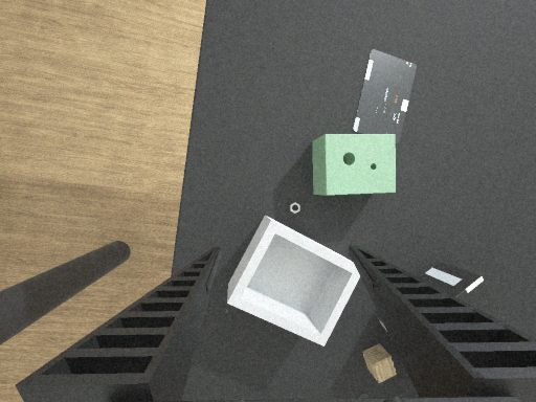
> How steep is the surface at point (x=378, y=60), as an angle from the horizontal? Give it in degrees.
~0 deg
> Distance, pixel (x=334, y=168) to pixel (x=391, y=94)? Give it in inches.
~5 inches
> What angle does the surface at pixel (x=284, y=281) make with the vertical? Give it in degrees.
~90 deg
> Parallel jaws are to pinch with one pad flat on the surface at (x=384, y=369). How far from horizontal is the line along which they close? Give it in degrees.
~90 deg
